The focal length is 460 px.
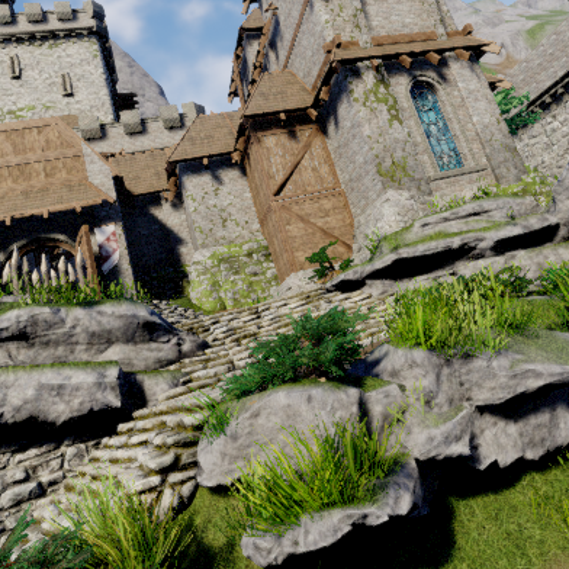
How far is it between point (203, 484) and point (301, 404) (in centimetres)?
174

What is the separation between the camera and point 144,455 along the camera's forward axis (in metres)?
7.45

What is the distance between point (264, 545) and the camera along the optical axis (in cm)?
484

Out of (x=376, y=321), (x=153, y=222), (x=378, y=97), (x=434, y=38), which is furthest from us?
(x=153, y=222)

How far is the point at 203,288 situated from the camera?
19.0m

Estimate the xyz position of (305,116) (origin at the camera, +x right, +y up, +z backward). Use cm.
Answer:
(90, 712, -1883)

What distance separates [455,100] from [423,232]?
21.6ft

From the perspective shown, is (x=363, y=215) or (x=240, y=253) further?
(x=240, y=253)

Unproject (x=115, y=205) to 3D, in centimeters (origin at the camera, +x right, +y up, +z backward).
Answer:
(-709, 342, -1952)

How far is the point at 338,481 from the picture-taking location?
4964 mm

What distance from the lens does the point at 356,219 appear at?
17929 mm

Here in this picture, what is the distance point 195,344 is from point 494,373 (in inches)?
327

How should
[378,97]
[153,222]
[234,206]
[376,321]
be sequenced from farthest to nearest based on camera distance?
[153,222]
[234,206]
[378,97]
[376,321]

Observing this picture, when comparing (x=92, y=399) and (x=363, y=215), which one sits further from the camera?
(x=363, y=215)

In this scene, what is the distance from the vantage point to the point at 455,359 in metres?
6.26

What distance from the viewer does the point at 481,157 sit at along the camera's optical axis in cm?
1658

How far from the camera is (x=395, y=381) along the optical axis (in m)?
6.44

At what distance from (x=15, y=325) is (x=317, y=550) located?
879 cm

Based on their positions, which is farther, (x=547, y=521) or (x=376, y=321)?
(x=376, y=321)

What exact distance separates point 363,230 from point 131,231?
11.7m

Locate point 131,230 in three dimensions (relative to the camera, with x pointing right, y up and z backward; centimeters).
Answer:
(-736, 274, -2250)

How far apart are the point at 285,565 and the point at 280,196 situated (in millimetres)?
14362

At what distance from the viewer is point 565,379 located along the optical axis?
235 inches
